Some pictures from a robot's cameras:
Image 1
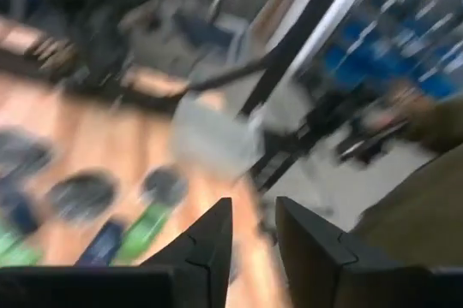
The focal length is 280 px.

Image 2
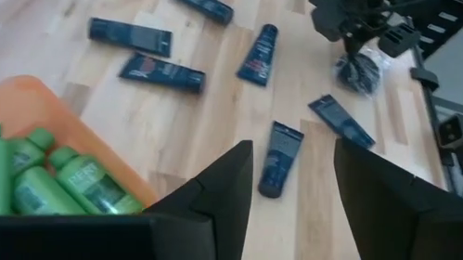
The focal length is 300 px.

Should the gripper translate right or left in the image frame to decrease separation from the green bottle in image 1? left
